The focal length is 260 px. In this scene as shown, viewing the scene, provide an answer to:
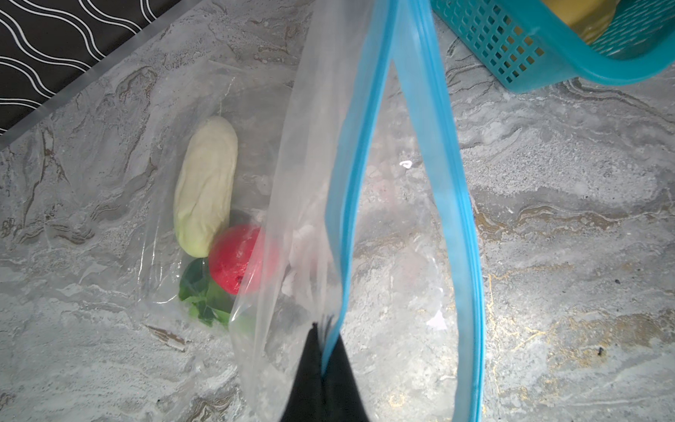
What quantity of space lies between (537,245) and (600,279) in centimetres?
5.8

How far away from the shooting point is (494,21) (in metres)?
0.20

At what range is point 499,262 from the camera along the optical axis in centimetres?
25.3

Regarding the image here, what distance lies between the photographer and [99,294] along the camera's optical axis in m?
0.28

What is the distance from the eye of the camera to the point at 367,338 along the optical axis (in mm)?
258

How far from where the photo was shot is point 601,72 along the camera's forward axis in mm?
152

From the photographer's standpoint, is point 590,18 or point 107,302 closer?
point 590,18

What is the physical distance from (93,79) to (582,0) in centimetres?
50.6

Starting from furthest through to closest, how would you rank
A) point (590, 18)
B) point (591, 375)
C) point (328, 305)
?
1. point (591, 375)
2. point (590, 18)
3. point (328, 305)

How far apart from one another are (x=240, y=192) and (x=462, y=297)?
0.24 meters

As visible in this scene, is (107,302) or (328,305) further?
(107,302)

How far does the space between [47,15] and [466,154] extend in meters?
0.46

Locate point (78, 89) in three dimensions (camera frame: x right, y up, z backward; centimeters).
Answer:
(-32.9, 14.4, -30.4)

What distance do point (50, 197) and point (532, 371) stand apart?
539 mm

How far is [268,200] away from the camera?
0.27 m

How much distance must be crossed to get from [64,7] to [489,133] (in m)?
0.47

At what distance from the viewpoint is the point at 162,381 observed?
0.27 metres

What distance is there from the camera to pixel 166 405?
26.8 cm

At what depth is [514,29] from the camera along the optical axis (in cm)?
18.6

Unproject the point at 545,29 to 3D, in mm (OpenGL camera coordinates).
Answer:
(127, 104, -156)

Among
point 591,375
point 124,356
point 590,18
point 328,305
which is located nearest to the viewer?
point 328,305

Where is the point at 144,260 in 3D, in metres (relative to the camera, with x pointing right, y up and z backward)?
(-0.213, -0.051, -0.276)

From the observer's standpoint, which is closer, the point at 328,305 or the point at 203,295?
the point at 328,305
